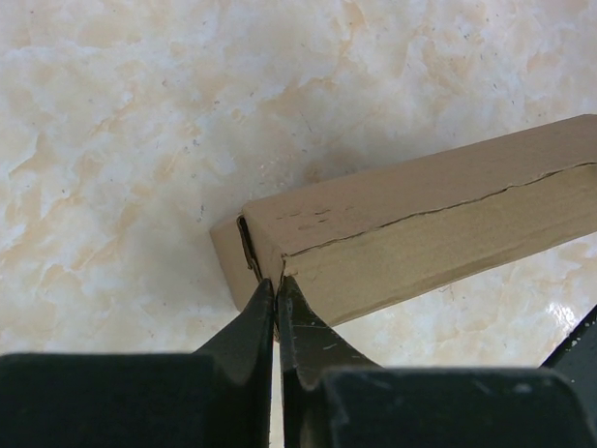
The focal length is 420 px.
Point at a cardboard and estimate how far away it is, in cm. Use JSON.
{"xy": [378, 241], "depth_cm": 17.2}
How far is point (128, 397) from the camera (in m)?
0.03
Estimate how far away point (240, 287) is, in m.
0.23
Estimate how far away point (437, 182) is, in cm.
16.1
